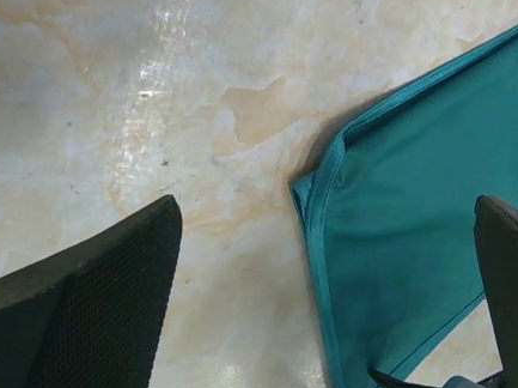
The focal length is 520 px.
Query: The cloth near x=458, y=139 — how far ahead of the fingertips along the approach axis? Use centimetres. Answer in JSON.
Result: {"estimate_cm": 13.3}
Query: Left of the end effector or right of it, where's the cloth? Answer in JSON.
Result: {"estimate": "right"}
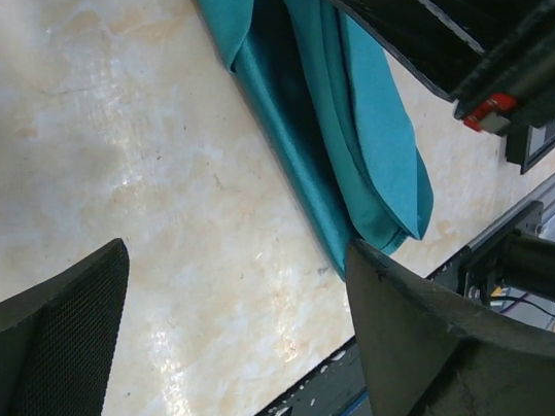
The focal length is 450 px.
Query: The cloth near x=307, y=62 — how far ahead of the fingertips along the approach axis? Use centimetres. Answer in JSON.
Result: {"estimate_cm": 10.5}
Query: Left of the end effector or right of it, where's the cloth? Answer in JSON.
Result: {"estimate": "right"}
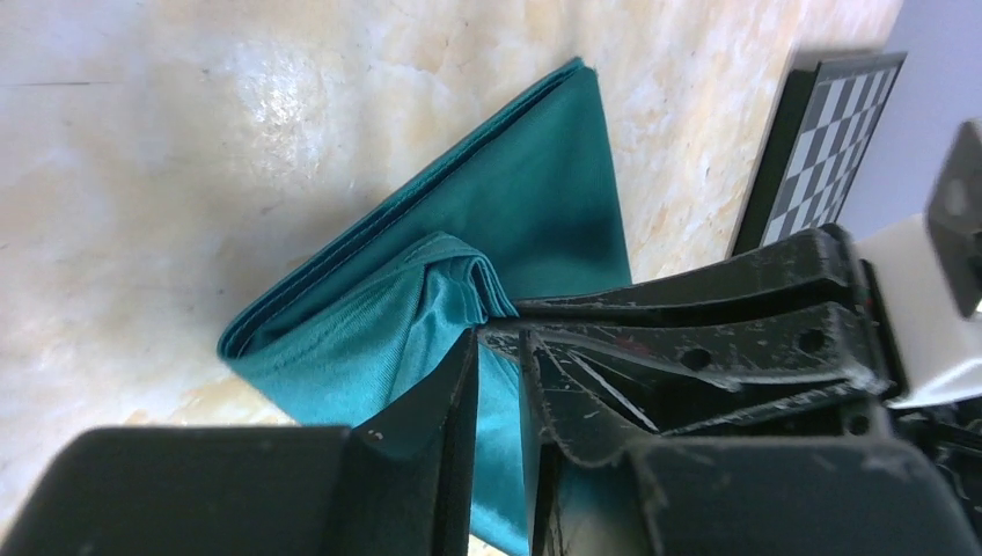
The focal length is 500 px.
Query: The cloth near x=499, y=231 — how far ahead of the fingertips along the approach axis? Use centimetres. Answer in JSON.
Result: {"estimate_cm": 5.9}
